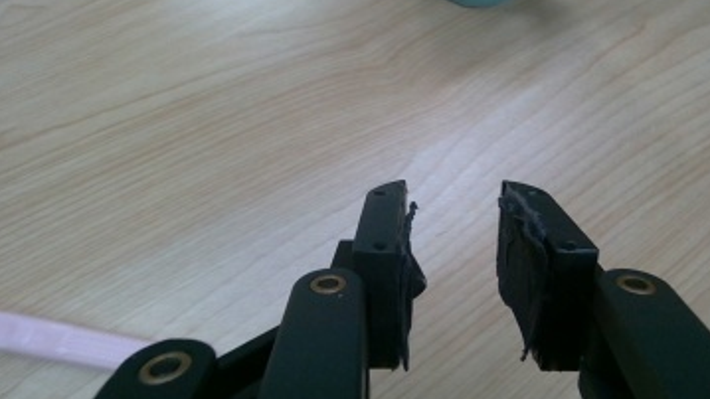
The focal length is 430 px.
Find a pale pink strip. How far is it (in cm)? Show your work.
Position in the image: (52, 336)
Edges: (64, 360), (71, 325)
Span in the image = √((71 - 64)² + (360 - 325)²) = 36 px
Real span ≈ 1.2 cm
Distance from the camera = focal length × real span / span in the image = 430 × 1.2 / 36 = 14.3 cm
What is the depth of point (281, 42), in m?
0.203
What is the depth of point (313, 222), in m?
0.175
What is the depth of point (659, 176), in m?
0.203
